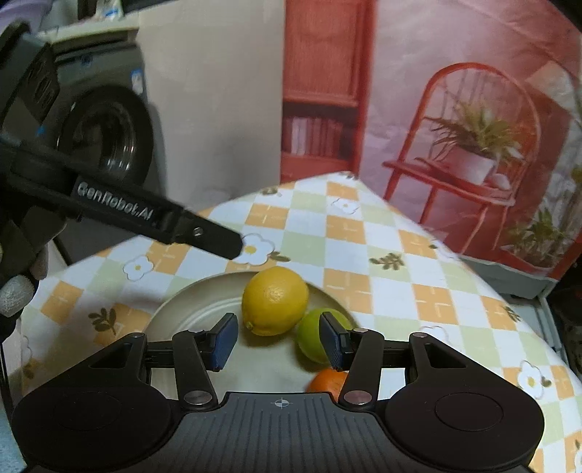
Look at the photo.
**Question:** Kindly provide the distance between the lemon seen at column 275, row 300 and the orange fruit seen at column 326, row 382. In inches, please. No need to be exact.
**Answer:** 3

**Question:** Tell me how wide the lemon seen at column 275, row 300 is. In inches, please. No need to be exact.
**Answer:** 2

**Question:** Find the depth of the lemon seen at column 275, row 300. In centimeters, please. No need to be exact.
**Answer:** 21

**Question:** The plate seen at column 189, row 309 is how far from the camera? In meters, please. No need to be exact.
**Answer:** 0.24

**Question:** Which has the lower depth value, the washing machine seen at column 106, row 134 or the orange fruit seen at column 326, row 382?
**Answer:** orange fruit

